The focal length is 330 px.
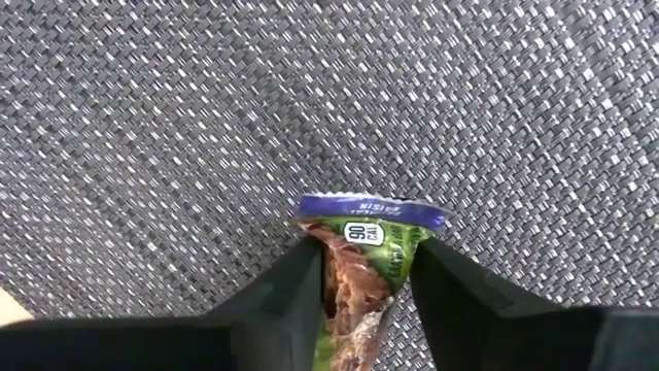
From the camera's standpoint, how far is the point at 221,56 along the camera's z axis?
10.1 centimetres

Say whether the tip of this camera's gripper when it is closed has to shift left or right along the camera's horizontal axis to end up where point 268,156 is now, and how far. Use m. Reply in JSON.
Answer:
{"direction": "left", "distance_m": 0.032}

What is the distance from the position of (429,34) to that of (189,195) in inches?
3.59

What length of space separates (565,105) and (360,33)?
0.062 meters

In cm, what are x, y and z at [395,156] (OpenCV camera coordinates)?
(1.9, -1.0, 10.4)

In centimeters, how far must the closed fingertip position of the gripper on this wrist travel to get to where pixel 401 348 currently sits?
4.3

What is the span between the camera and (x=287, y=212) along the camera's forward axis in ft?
0.367

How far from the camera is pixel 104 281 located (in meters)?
0.127

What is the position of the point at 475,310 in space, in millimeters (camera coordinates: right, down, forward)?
(27, 23, 63)

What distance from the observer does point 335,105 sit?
10.2cm

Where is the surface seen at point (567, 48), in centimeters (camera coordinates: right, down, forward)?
(6.4, -3.8, 9.1)

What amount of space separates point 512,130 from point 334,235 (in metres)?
0.061

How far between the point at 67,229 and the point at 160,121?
0.058 metres

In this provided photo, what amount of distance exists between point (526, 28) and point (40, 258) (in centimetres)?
18.4

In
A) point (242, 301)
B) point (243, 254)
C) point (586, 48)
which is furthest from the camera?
point (243, 254)

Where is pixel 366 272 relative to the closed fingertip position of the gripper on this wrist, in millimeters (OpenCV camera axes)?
(-3, 3, -25)

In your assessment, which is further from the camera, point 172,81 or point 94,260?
point 94,260

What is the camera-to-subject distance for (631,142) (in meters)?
0.096

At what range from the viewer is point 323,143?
105 mm

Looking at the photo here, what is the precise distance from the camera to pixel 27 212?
12.3 cm

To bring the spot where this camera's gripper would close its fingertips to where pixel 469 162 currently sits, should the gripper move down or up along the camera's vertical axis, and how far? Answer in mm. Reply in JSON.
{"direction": "up", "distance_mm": 26}

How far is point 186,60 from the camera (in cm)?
10.3

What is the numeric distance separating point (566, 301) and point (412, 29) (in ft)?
0.329

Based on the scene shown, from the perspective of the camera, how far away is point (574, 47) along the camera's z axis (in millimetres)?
91

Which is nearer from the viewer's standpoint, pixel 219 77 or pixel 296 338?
pixel 296 338

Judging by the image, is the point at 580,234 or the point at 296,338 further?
the point at 580,234

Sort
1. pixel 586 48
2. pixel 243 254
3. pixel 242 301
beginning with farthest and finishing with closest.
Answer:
pixel 243 254, pixel 586 48, pixel 242 301
